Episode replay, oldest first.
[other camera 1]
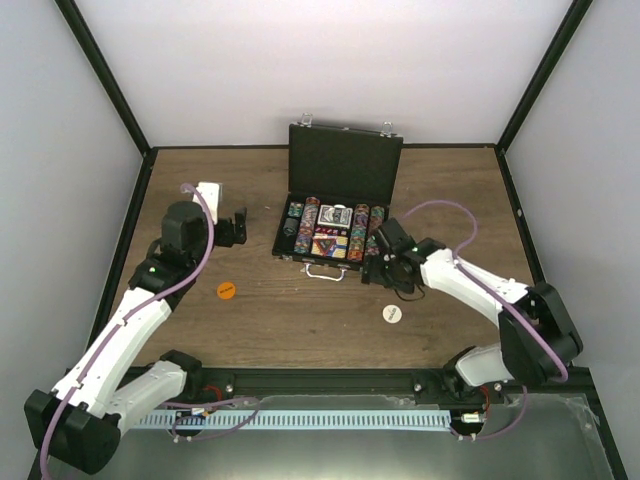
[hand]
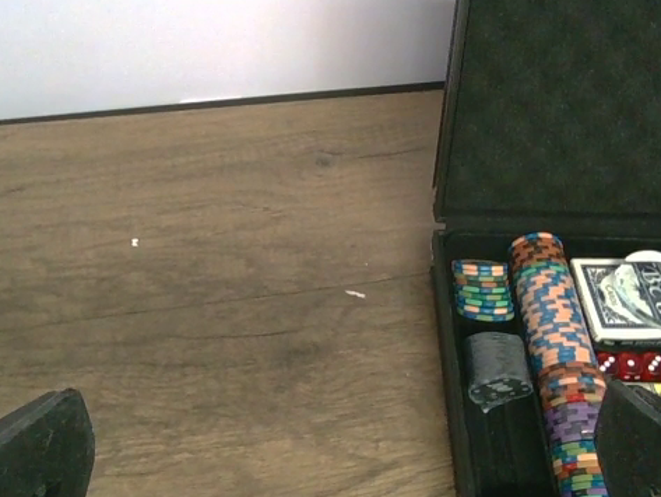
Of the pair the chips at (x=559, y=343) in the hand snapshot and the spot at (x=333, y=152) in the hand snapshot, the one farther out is the spot at (x=333, y=152) in the hand snapshot.
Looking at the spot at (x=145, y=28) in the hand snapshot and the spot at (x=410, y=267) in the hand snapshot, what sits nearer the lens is the spot at (x=410, y=267) in the hand snapshot.
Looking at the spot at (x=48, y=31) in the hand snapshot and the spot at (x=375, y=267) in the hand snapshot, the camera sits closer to the spot at (x=375, y=267) in the hand snapshot.
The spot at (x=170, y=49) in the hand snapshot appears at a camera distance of 21 inches.
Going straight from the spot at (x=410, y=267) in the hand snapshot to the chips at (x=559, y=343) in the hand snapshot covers 5 inches.
